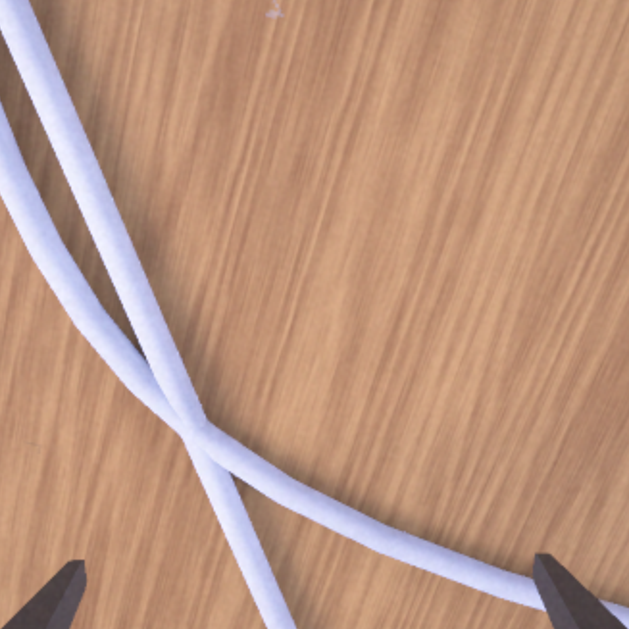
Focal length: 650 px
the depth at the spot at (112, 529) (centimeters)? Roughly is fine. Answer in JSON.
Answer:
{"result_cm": 16}
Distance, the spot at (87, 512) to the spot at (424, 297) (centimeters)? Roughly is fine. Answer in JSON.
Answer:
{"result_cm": 10}
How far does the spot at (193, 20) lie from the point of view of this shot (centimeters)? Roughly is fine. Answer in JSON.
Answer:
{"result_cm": 12}
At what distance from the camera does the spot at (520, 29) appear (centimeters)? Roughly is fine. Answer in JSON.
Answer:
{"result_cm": 13}
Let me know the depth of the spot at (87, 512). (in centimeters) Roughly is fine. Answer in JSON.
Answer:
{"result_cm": 16}
